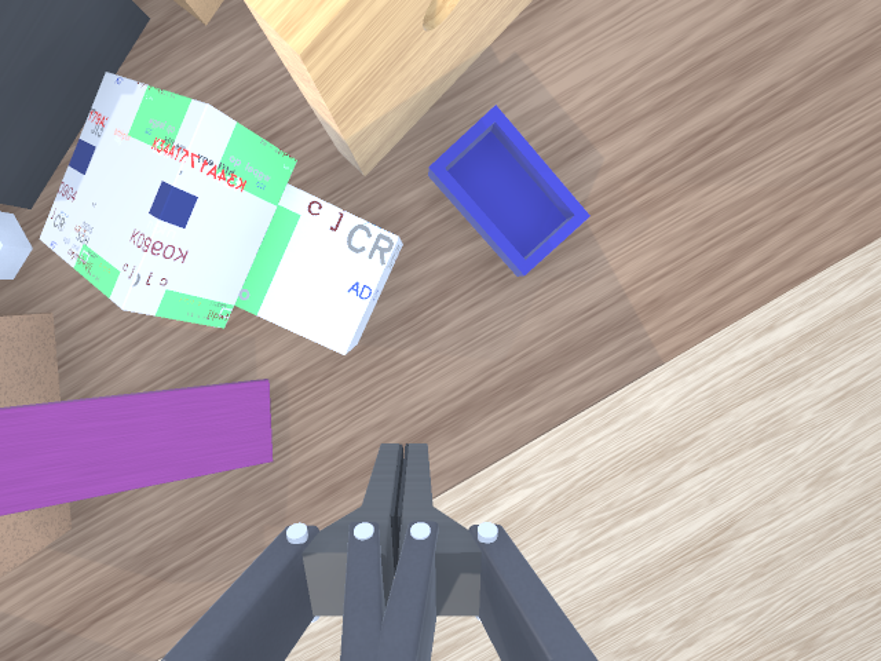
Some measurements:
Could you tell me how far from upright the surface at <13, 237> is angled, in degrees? 0°
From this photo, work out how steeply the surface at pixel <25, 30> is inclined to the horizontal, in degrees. 90°
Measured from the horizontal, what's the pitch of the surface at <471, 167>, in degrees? 0°
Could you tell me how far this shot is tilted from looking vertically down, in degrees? 6°
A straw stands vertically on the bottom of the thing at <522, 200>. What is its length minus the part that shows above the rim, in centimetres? 1.6 cm
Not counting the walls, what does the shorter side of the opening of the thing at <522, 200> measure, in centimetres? 3.8 cm
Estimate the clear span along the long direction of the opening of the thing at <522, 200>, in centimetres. 6.9 cm
